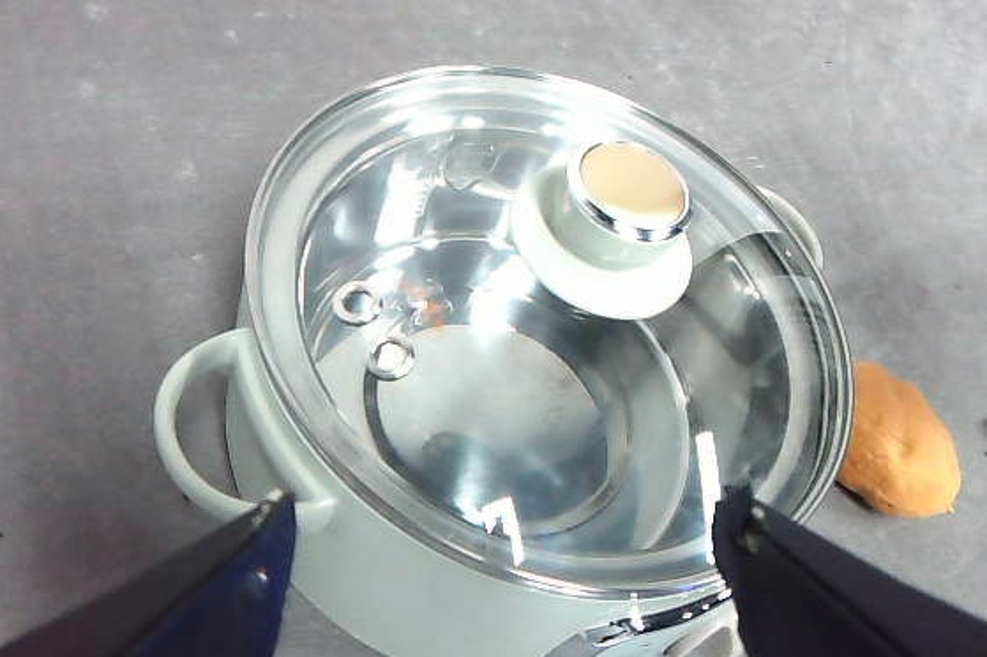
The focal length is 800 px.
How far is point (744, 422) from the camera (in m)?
0.365
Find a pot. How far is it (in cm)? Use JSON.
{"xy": [403, 601], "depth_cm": 27.5}
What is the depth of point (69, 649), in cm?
8.3
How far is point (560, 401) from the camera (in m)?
0.428
